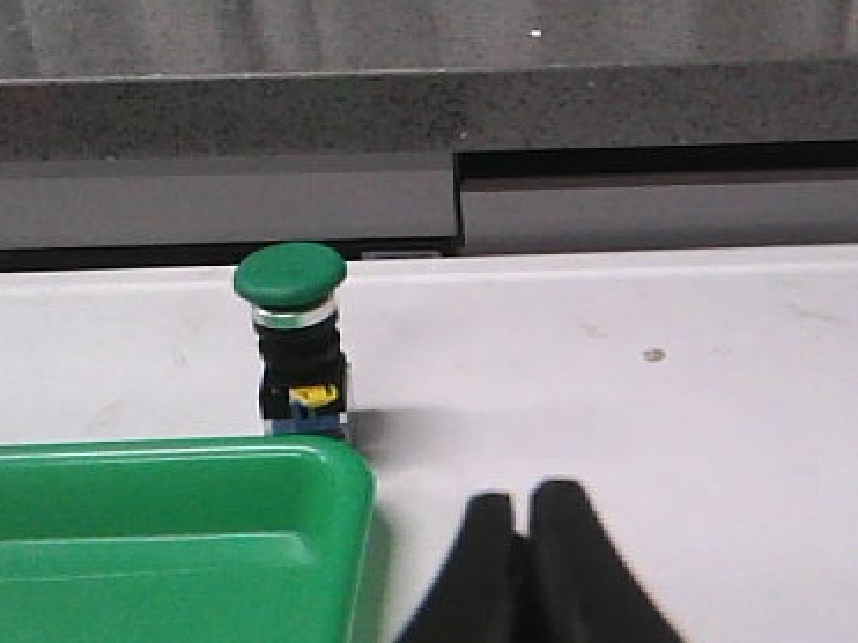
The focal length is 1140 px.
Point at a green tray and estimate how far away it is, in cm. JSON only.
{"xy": [77, 641], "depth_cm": 34.9}
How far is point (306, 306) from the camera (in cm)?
38.5
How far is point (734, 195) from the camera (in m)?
0.553
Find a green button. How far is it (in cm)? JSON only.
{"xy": [287, 276], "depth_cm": 38.9}
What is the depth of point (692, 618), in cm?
34.9
